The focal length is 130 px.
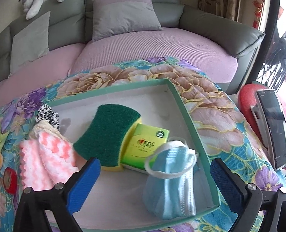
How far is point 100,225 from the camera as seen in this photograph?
11.9 centimetres

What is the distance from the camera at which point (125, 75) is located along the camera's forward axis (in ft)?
1.076

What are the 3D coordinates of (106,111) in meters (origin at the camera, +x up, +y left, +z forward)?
(0.008, 0.057, 0.200)

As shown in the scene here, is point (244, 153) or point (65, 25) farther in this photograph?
point (65, 25)

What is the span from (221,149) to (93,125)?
0.190 metres

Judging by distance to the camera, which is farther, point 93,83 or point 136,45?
point 136,45

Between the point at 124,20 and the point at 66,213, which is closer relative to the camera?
the point at 66,213

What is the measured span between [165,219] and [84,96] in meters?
0.245

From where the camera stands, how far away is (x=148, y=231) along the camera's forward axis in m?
0.115

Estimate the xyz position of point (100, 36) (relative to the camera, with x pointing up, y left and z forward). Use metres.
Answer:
(0.441, 0.246, 0.612)

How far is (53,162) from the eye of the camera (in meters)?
0.129

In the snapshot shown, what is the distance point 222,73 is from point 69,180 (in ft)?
2.256

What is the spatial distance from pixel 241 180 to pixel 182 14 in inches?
45.06

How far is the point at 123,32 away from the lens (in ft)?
2.056

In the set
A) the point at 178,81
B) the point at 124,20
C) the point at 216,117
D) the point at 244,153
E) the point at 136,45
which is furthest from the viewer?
the point at 124,20

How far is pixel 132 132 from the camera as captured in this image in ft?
0.591

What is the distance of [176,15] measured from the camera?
781mm

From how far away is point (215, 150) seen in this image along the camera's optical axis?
164 mm

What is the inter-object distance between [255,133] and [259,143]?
3.7 cm

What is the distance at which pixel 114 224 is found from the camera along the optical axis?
0.399 feet

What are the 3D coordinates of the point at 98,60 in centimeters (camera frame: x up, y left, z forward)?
(20.3, 16.4, 43.6)

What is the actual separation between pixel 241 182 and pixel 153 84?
0.726 feet

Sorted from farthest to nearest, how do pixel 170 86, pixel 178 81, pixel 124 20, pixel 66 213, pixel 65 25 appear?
pixel 65 25 > pixel 124 20 > pixel 178 81 > pixel 170 86 > pixel 66 213
